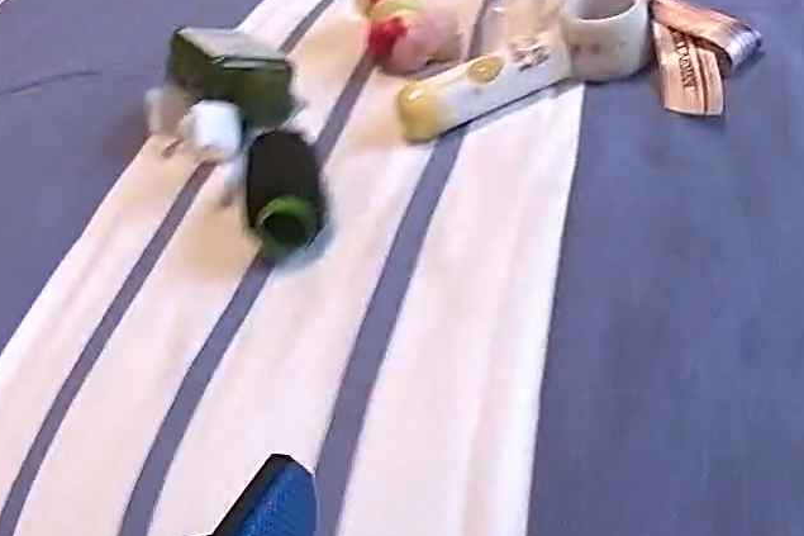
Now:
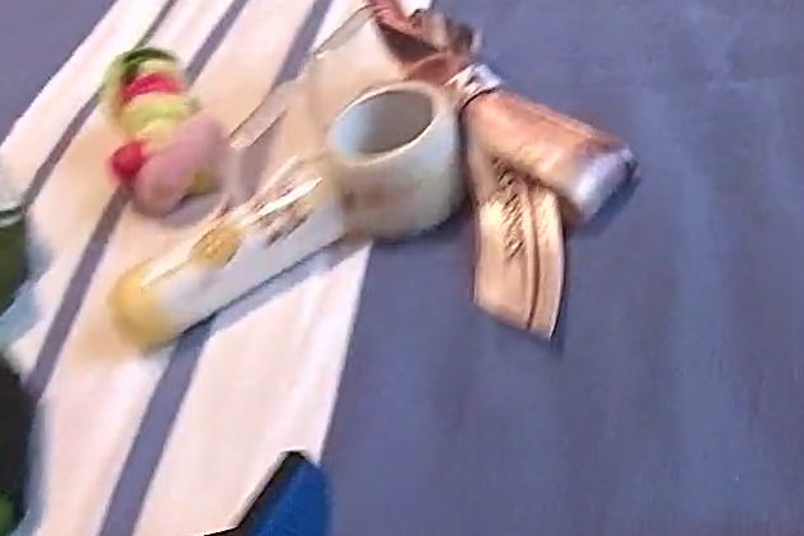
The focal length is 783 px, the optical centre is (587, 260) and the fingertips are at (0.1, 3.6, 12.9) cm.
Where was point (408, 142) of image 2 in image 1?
[620, 14]
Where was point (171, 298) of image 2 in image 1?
[451, 98]
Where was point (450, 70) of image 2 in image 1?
out of view
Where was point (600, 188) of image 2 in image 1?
[743, 49]
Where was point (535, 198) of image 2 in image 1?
[700, 52]
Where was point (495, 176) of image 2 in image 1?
[673, 40]
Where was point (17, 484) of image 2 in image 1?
[318, 210]
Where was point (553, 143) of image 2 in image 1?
[711, 22]
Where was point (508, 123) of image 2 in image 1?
[681, 9]
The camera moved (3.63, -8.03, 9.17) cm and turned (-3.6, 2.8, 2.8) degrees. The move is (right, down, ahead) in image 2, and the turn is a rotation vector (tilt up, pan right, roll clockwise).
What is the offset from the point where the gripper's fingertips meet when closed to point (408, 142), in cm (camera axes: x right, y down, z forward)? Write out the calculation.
Same point in image 1: (620, 14)
Lens distortion: small
Without the rotation = (620, 14) rotated by (3.6, -2.8, -2.8) degrees = (568, -41)
Shift in y = -41 - 142 = -183 px
Pixels from centre = -41 - 260 = -301 px
Depth = (focal length · move down - pixels from centre · move ahead) / shift = (783 · (-8.03) - (-301) · 9.17) / (-183) = (-6287.49 - (-2760.17)) / (-183) = -3527.32 / (-183) = 19.3 cm
Right of the camera = (x - centre x) · depth / focal length = (408 - 587) · 19.3 / 783 = -4.4 cm
Down from the camera = (y - centre y) · depth / focal length = (142 - 260) · 19.3 / 783 = -2.9 cm
From the fingertips = (right, down, depth) - fingertips = (-4.4, -2.9, 19.3) - (0.1, 3.6, 12.9) = (-4.5, -6.5, 6.4) cm
Is that point where the fingertips would close? no
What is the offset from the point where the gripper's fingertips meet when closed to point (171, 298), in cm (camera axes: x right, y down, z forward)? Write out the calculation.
Same point in image 1: (451, 98)
Lens distortion: noticeable, but triangulation still works here
Without the rotation = (451, 98) rotated by (3.6, -2.8, -2.8) degrees = (400, 52)
Shift in y = 52 - 298 = -246 px
Pixels from centre = 52 - 260 = -208 px
Depth = (focal length · move down - pixels from centre · move ahead) / shift = (783 · (-8.03) - (-208) · 9.17) / (-246) = (-6287.49 - (-1907.36)) / (-246) = -4380.13 / (-246) = 17.8 cm
Right of the camera ≈ -10.5 cm
Down from the camera ≈ 1.0 cm
From the fingertips = (right, down, depth) - fingertips = (-10.5, 1.0, 17.8) - (0.1, 3.6, 12.9) = (-10.6, -2.6, 4.9) cm
Is that point where the fingertips would close? no
